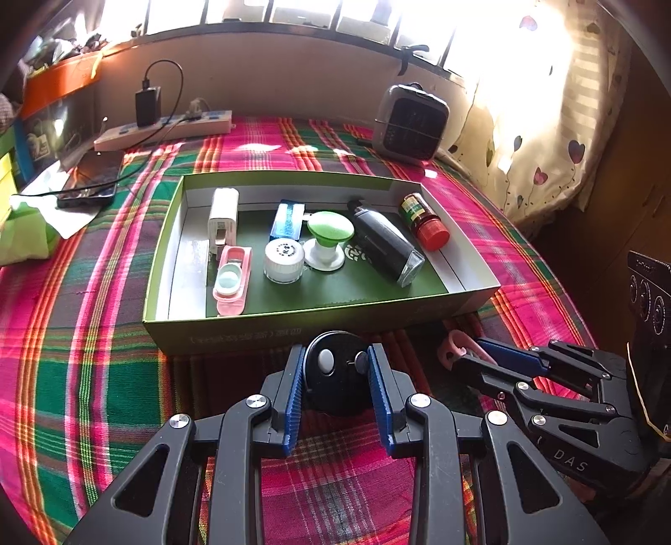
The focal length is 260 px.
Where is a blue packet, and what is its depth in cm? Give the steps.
Location: (287, 220)
Edge pixels: (274, 219), (301, 225)
Size in the image = √((301 - 274)² + (225 - 219)²) = 28 px
True size ≈ 2.2 cm
Depth = focal length × true size / size in the image = 260 × 2.2 / 28 = 20.4 cm
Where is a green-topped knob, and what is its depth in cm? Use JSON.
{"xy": [329, 239], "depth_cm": 16.7}
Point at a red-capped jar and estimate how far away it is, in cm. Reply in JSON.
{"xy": [424, 220], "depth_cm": 22.5}
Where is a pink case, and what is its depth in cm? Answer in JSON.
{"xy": [233, 278], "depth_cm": 13.9}
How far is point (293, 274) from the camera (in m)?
0.168
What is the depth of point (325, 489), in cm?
9.9
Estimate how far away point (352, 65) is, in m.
0.406
